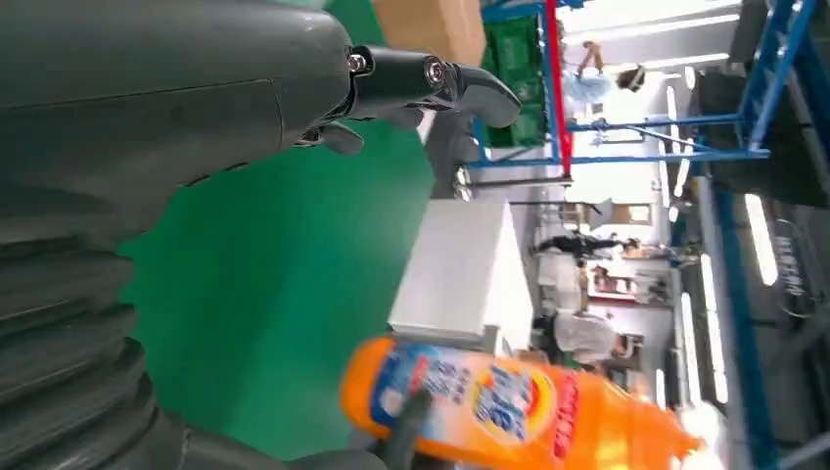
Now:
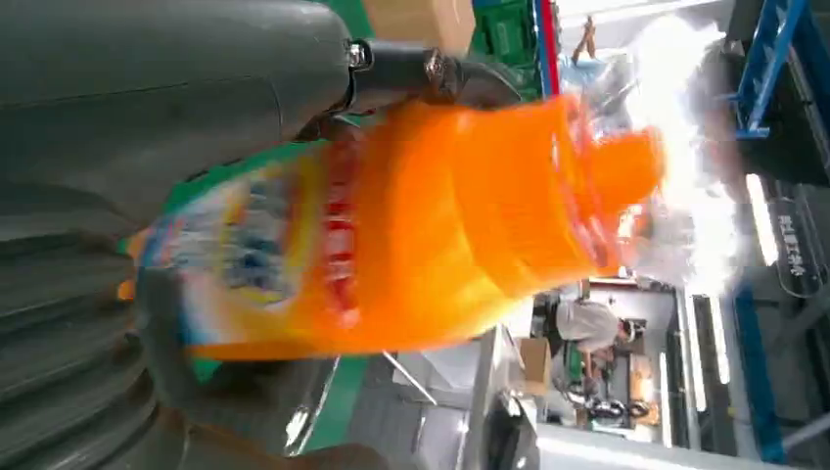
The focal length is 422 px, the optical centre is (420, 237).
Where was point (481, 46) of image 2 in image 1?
[488, 62]
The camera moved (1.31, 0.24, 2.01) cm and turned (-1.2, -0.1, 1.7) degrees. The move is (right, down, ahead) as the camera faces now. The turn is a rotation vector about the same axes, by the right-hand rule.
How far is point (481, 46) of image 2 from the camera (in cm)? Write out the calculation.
In image 1: (488, 62)
Lens distortion: small
With the camera's turn undone = (488, 62) rotated by (1.2, 0.1, -1.7) degrees = (484, 50)
Disparity in y = 50 - 46 = 4 px, too small to triangulate
Estimated depth ≈ 256.3 cm
